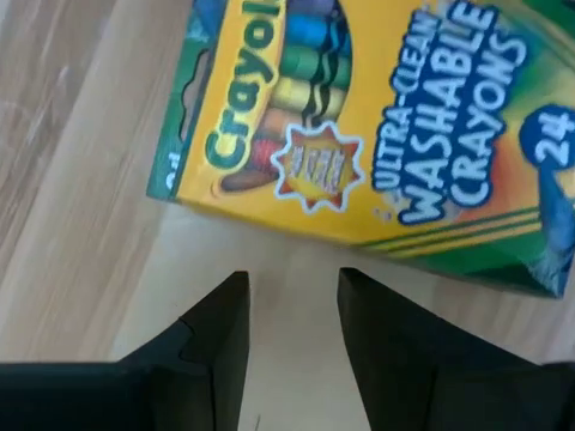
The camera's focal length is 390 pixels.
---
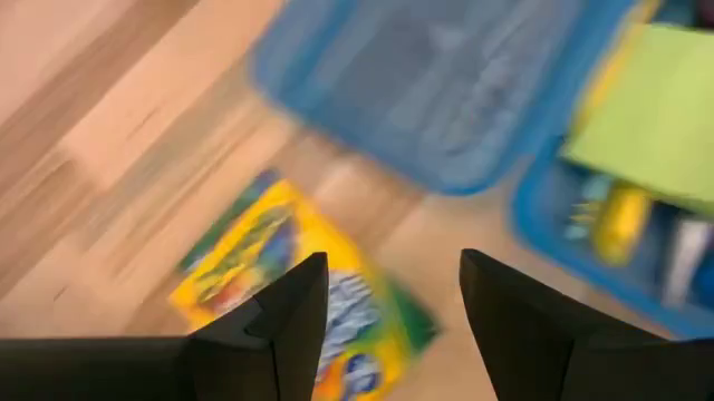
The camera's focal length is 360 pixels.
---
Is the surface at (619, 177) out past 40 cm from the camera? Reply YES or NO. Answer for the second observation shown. NO
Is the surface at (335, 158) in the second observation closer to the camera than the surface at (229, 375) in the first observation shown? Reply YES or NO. NO
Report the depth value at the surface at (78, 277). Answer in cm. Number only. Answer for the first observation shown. 12.5
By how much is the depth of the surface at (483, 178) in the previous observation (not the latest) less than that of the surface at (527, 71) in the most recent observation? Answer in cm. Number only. 10.1
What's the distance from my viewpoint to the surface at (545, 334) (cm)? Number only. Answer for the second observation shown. 6.4
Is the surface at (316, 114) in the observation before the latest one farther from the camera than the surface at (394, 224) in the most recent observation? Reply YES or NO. NO
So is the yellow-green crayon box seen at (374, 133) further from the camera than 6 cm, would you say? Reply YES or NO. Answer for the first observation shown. YES
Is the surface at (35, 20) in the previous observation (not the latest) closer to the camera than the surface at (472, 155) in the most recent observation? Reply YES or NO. YES
